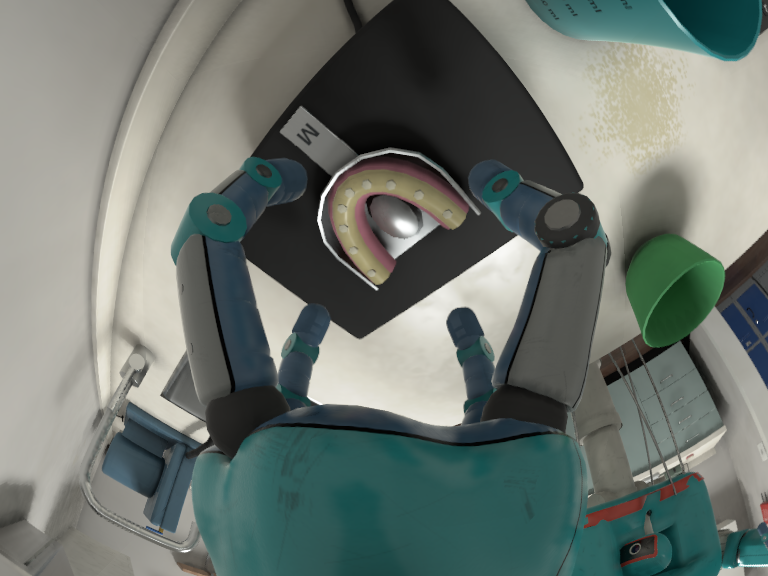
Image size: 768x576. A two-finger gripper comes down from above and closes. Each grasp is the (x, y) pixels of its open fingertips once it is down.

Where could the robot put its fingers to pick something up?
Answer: [[329, 255], [451, 148]]

